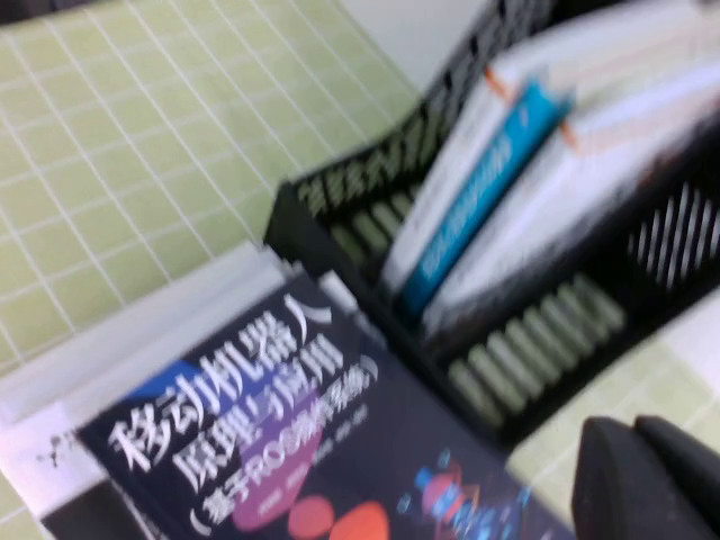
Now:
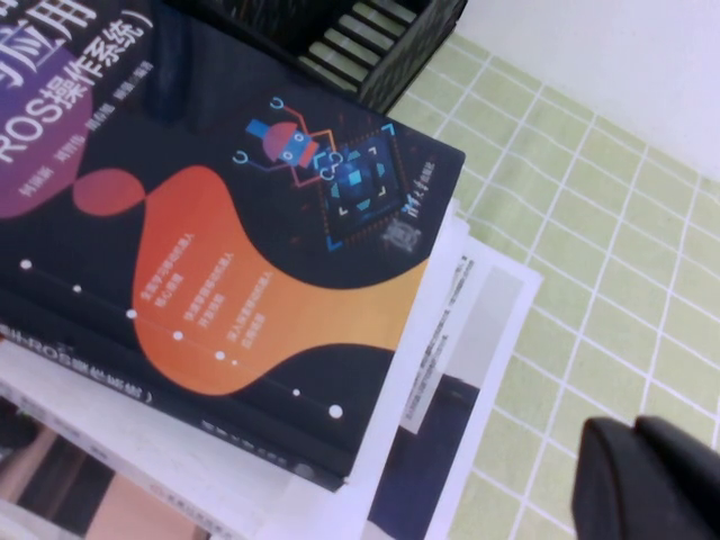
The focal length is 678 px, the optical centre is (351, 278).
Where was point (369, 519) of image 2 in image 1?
out of view
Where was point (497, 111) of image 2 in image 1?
hidden
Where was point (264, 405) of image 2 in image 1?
out of view
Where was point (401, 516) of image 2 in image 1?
out of view
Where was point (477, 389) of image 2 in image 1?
out of view
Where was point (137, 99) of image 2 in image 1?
[349, 439]
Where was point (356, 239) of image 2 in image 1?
out of view
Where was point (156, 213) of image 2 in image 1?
out of view
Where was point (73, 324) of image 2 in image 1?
out of view
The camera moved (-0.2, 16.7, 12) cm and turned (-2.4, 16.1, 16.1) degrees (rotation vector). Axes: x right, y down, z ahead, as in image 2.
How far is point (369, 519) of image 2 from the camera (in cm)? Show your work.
In image 1: out of view, so can't triangulate
Depth: about 26.0 cm
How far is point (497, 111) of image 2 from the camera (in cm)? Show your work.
In image 1: hidden, so can't triangulate
Depth: about 51.7 cm
